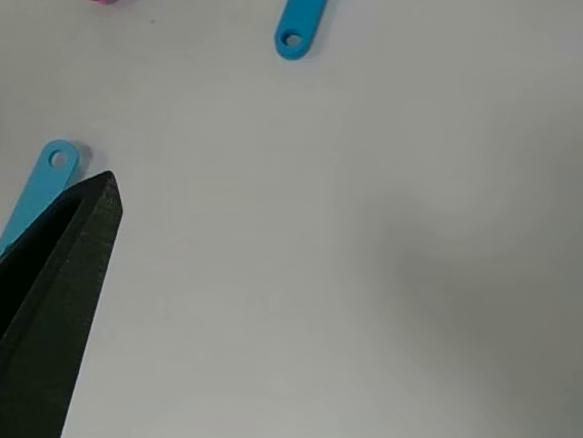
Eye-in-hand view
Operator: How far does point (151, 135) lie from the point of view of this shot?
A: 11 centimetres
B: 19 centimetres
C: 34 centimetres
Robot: C
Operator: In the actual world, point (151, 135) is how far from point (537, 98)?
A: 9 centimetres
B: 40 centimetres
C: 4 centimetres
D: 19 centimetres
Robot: D
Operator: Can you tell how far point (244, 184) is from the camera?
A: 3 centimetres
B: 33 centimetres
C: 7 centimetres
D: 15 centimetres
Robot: B
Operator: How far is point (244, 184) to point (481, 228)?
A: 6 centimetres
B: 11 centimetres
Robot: B
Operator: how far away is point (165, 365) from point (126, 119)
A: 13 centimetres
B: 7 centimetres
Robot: A
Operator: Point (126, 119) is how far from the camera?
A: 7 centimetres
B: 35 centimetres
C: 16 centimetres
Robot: B
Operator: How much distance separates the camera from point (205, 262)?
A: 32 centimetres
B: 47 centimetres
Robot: A
